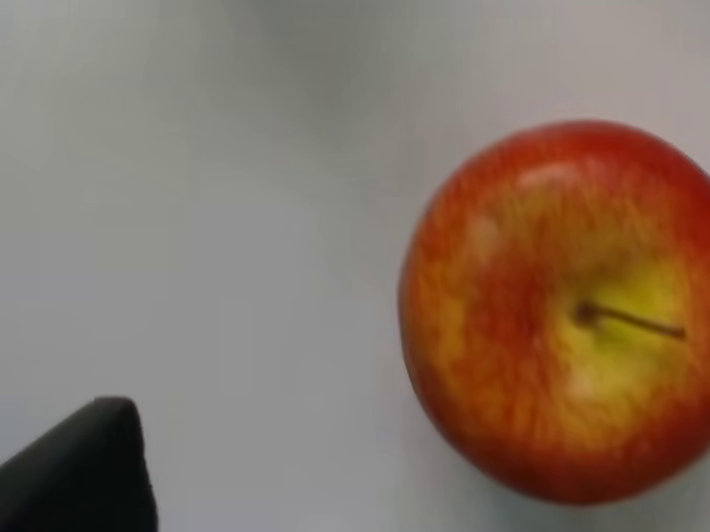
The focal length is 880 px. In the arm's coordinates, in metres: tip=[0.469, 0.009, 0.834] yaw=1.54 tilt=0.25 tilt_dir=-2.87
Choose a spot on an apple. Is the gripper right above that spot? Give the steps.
Apple: pixel (584, 309)
Where the gripper would land: (510, 307)
Gap right in the image ~ 0.015 m
Gap up in the image ~ -0.002 m
Image right, in the arm's axes = (cos(yaw), sin(yaw)) = (cos(1.54), sin(1.54)) = (0.031, 1.000)
Image up, in the arm's axes = (-sin(yaw), cos(yaw)) = (-1.000, 0.031)
Move = gap right * image right + gap up * image up = 0.015 * (0.031, 1.000) + (-0.002) * (-1.000, 0.031) = (0.002, 0.015) m
Goal = tip + move = (0.469, 0.009) + (0.002, 0.015) = (0.471, 0.024) m
Length of the move = sqrt(0.002**2 + 0.015**2) = 0.015 m
Lined up (within 0.02 m)? 0.015 < 0.02, so yes
